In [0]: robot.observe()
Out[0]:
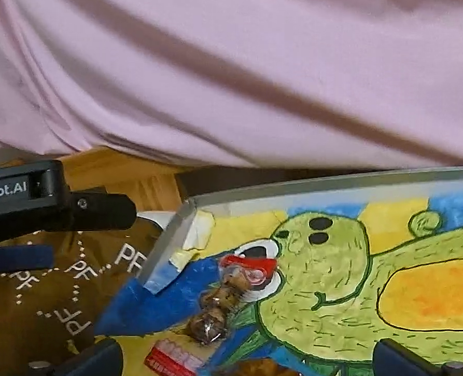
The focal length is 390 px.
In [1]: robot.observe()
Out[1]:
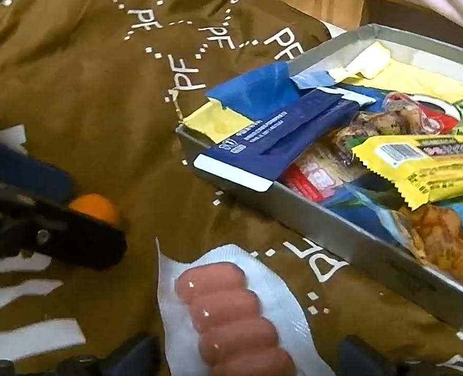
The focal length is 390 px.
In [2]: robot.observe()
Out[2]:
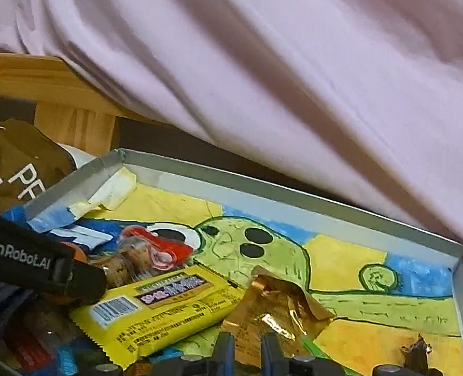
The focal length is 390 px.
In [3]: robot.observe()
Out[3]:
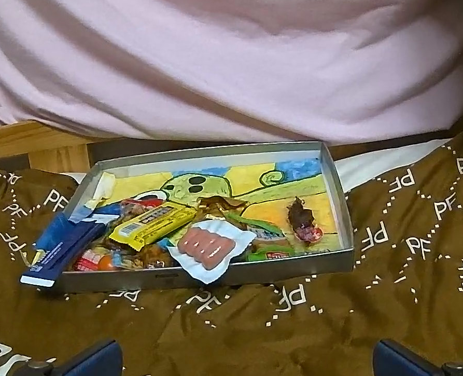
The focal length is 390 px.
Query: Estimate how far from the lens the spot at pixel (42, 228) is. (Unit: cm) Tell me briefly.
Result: 47.8 cm.
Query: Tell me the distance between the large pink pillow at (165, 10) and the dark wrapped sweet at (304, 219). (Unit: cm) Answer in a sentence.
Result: They're about 38.9 cm apart.
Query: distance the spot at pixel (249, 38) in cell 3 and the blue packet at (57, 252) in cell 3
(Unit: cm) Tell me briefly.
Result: Close to 41.2 cm.
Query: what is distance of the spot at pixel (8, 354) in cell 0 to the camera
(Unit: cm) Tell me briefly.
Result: Looks like 28.8 cm.
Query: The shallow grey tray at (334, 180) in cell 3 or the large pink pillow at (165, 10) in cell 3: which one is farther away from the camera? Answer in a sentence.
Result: The large pink pillow is more distant.
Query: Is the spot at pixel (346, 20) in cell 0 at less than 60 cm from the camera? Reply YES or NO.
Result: YES.
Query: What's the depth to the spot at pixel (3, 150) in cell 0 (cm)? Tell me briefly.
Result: Looks like 61.2 cm.
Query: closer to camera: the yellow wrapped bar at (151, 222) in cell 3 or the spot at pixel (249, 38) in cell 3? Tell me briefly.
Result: Closer: the yellow wrapped bar at (151, 222) in cell 3
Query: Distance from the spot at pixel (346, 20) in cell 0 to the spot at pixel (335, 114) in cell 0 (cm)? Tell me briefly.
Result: Around 11.4 cm.
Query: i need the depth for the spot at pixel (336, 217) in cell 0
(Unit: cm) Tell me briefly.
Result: About 39.0 cm from the camera.
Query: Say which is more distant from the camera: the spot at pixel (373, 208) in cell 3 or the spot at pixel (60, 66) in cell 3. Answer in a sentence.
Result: The farther one is the spot at pixel (60, 66) in cell 3.
